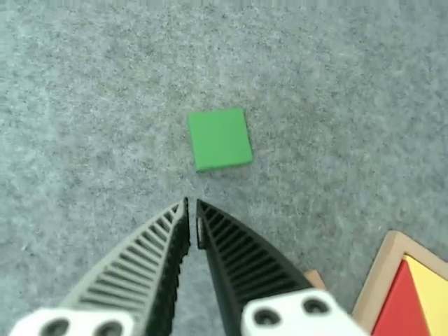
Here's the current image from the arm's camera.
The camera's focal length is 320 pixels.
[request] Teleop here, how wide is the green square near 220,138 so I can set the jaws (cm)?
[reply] About 3 centimeters.
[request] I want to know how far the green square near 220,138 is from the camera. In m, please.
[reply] The green square near 220,138 sits about 0.17 meters away.
